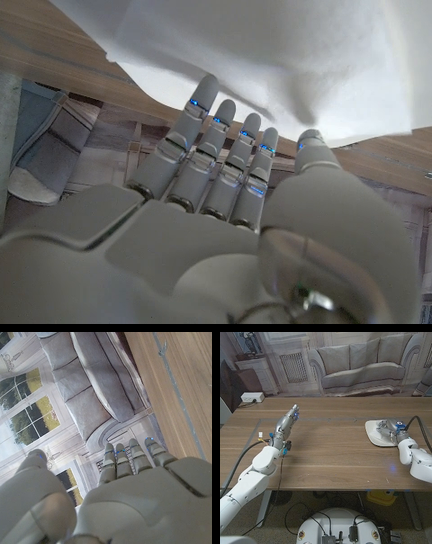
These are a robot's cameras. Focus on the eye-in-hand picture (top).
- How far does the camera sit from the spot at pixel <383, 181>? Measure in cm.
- I'd estimate 51.0 cm.
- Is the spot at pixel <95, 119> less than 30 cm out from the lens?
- No.
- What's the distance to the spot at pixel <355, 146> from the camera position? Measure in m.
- 0.258 m, roughly.
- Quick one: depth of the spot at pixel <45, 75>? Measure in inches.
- Estimated at 17.3 in.
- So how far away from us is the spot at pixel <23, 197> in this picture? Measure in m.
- Maybe 0.533 m.
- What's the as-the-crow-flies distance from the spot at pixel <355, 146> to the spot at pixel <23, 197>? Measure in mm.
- Straight line: 705 mm.
